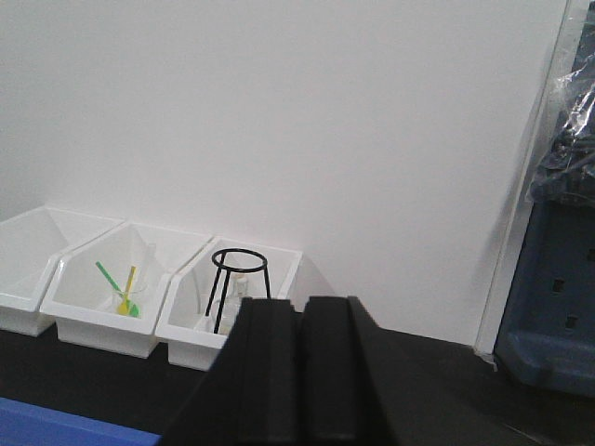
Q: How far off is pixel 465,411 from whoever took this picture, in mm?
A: 74 millimeters
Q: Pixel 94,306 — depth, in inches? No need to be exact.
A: 27 inches
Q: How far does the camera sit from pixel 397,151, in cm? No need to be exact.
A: 72 centimeters
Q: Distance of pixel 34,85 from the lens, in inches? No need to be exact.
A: 30 inches
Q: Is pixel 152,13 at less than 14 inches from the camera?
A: no
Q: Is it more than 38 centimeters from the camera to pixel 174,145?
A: yes
